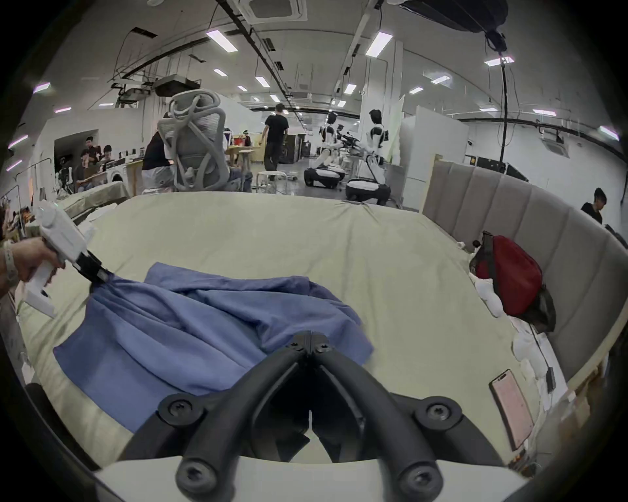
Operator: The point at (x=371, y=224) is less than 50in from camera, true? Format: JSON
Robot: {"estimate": true}
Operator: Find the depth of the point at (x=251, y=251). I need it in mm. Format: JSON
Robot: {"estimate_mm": 454}
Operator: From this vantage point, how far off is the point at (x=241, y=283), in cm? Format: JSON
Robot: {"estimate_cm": 32.6}
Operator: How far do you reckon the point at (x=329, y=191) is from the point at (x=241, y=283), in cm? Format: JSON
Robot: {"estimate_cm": 329.2}
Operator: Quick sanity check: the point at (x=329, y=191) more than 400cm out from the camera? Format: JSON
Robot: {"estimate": false}
